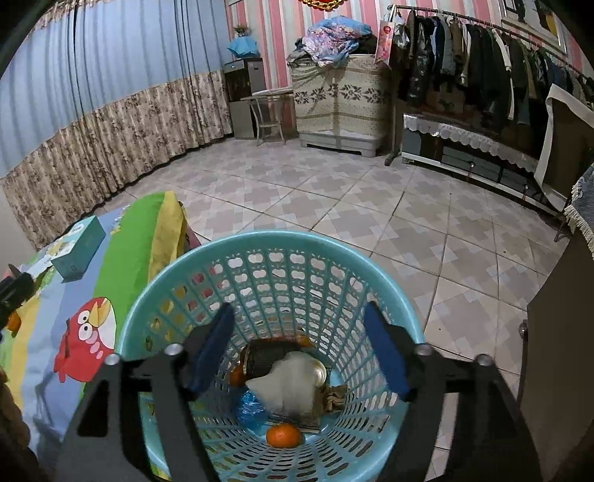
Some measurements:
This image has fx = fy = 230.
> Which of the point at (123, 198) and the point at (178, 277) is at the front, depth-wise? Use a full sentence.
Checking the point at (123, 198) against the point at (178, 277), the one with less depth is the point at (178, 277).
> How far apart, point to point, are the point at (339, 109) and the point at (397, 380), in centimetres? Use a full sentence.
The 3D distance between the point at (339, 109) and the point at (397, 380) comes to 190.0 centimeters.
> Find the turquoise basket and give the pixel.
(356, 259)
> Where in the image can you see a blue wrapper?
(250, 408)
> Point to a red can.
I'd need a view that shows the red can, and this one doesn't.
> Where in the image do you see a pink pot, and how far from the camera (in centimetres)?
I can't answer that: there isn't a pink pot in the photo.
